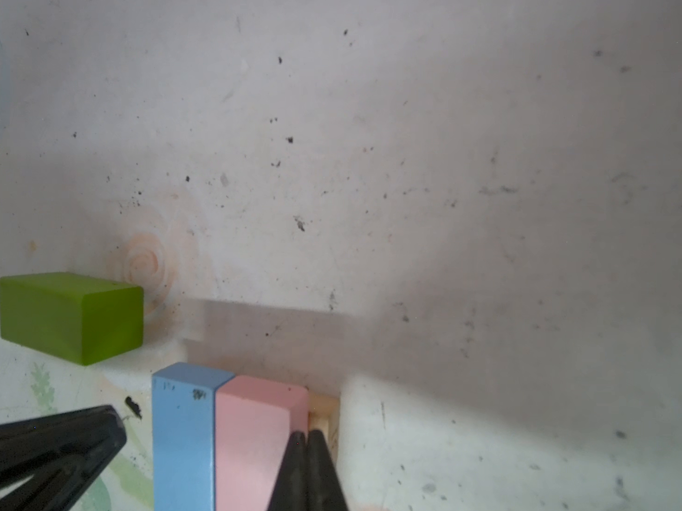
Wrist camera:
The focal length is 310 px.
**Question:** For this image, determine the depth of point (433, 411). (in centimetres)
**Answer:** ~11.1 centimeters.

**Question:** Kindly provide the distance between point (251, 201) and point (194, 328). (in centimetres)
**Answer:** ~6.1 centimeters.

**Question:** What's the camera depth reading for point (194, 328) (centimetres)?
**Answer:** ~13.6 centimeters.

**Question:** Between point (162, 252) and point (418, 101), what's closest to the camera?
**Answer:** Point (418, 101).

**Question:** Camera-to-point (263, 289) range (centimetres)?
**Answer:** ~12.7 centimeters.

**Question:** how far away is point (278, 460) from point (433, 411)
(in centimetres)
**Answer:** ~5.5 centimeters.

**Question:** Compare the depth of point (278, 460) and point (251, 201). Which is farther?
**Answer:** Point (251, 201).

